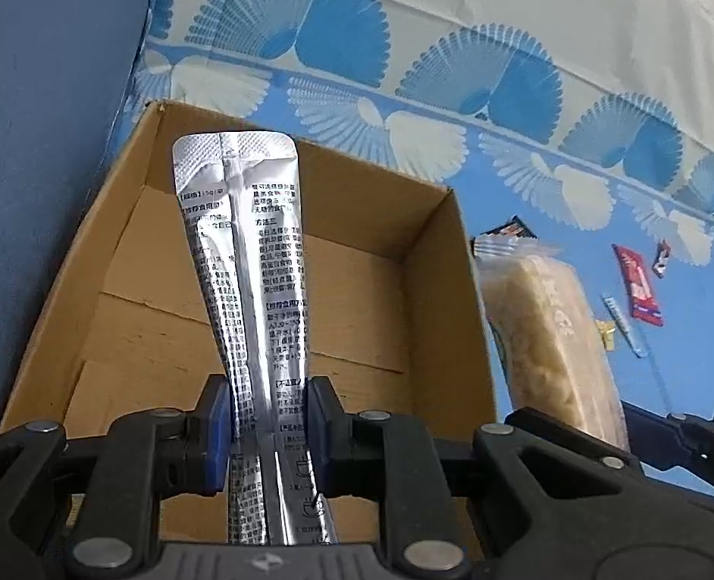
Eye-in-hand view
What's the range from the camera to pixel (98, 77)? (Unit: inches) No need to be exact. I'd estimate 18 inches.
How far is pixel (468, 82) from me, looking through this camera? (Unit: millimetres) Estimated at 782 millimetres.
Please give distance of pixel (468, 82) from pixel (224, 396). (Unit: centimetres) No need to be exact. Around 76 centimetres, point to point.
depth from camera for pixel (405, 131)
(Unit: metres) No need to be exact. I'd say 0.78 metres.
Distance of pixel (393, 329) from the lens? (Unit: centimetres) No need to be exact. About 52 centimetres.
